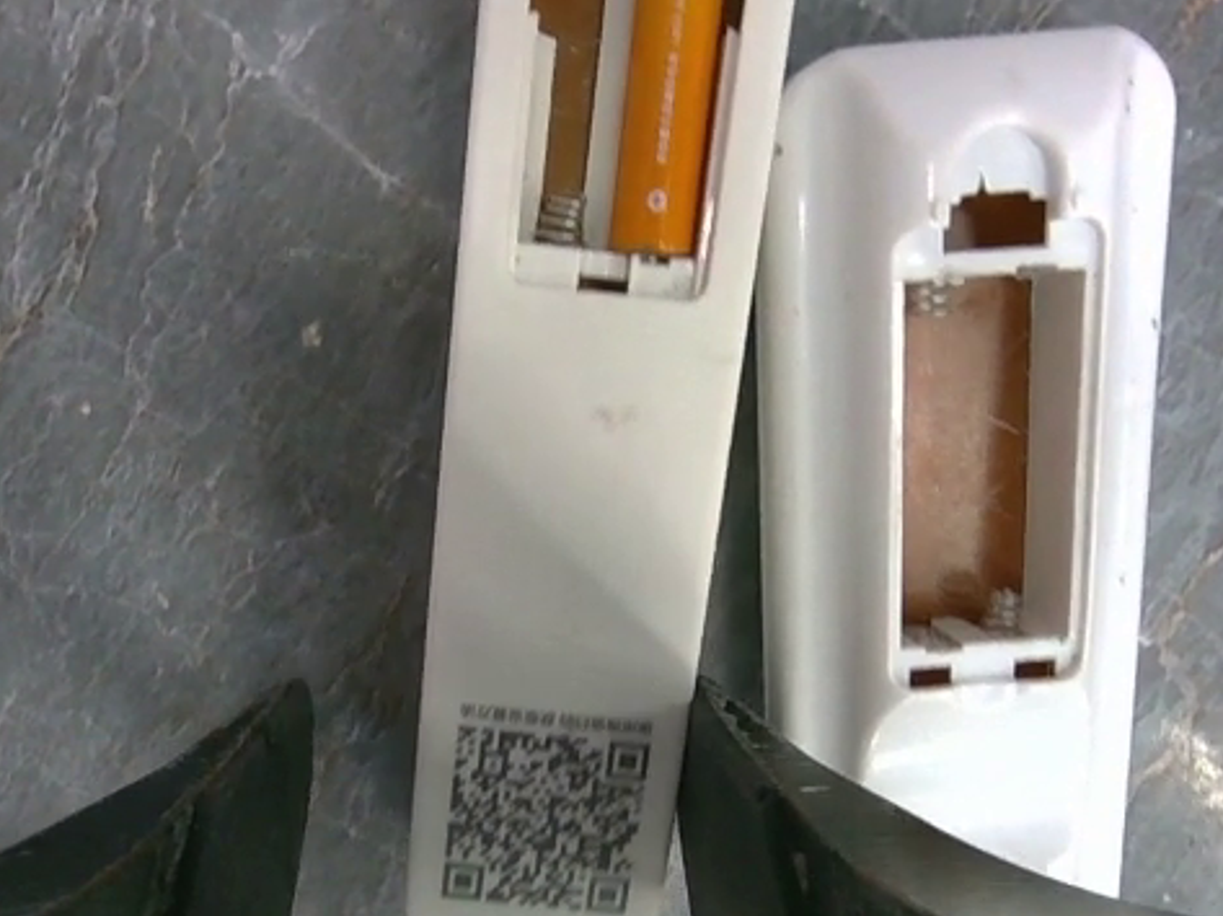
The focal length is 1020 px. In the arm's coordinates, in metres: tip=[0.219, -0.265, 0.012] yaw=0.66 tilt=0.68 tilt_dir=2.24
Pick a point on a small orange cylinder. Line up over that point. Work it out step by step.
Small orange cylinder: at (658, 172)
Going straight down, the gripper lands at: (488, 709)
Gap right in the image ≈ 0.020 m
Gap up in the image ≈ 0.070 m
Image right, in the arm's axes = (cos(yaw), sin(yaw)) = (cos(0.66), sin(0.66)) = (0.790, 0.613)
Image up, in the arm's axes = (-sin(yaw), cos(yaw)) = (-0.613, 0.790)
Move = gap right · image right + gap up · image up = 0.020 · (0.790, 0.613) + 0.070 · (-0.613, 0.790) = (-0.027, 0.068) m
Goal = tip + move = (0.219, -0.265) + (-0.027, 0.068) = (0.192, -0.197) m
Distance to move = √((-0.027)² + 0.068²) = 0.073 m
Lined up before the move (within 0.02 m)? 0.073 ≥ 0.02, so no
